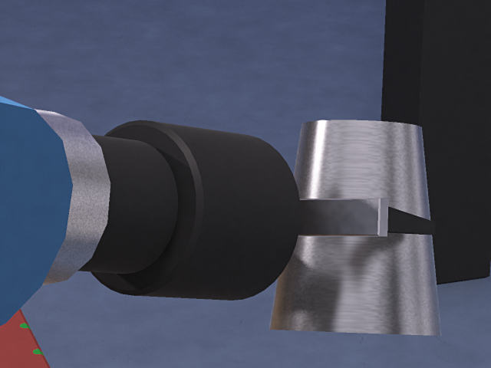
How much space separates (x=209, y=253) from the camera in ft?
2.517

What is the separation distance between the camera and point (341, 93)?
3.141 m

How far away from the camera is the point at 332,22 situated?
3417 millimetres

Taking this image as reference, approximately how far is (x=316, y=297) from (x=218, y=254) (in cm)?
9.3

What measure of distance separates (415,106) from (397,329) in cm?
164.7

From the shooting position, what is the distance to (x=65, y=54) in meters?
3.274

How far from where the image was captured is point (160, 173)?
757mm

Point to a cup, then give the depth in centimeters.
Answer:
(360, 266), 85.1 centimeters

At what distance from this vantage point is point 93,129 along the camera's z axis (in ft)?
9.860

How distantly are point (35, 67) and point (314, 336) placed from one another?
923mm

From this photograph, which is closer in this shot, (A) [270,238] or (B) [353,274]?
(A) [270,238]

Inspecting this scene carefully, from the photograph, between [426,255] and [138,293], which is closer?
[138,293]

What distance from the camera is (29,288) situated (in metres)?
0.688

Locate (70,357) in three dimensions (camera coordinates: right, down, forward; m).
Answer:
(-0.195, 0.194, 2.409)

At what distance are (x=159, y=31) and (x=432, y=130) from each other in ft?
3.146

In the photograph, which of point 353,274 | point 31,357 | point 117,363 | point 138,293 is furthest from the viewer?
point 117,363

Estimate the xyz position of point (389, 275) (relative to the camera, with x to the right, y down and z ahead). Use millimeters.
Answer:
(57, 36, 853)

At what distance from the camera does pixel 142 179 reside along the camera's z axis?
29.42 inches
